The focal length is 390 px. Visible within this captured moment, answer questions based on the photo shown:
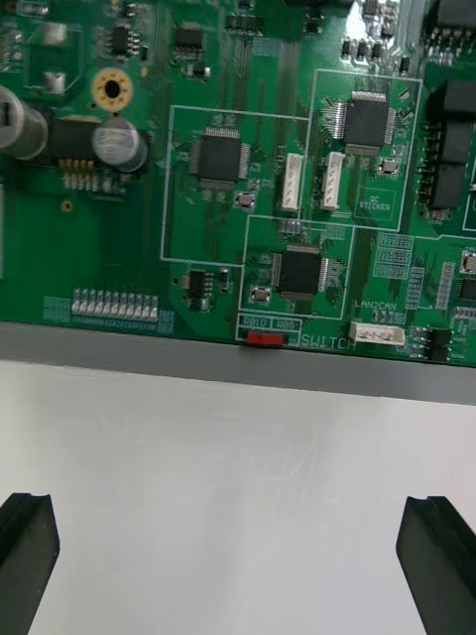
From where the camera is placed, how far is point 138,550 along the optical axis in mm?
271

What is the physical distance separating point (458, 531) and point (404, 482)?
20.4 centimetres

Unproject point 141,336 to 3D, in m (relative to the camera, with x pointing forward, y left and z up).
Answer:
(0.101, 0.024, -0.005)

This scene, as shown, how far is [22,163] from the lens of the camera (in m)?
0.094

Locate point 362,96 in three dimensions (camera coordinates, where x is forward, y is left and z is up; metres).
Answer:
(0.090, -0.030, 0.052)

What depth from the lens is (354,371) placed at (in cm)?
10.2

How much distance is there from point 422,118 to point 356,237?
31 mm

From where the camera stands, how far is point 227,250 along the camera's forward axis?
97mm

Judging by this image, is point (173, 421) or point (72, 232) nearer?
point (72, 232)

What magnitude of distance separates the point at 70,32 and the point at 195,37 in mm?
29

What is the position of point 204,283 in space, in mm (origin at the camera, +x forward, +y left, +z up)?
(98, 7, 9)

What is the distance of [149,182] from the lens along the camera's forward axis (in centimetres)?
9.5

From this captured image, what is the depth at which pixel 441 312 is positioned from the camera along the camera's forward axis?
0.099 meters

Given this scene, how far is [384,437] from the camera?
0.255 metres

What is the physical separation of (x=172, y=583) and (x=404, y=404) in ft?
0.668

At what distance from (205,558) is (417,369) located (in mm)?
238

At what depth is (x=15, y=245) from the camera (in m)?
0.098

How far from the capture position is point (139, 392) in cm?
25.4

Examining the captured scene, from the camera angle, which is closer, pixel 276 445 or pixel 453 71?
pixel 453 71

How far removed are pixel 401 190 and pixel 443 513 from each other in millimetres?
75
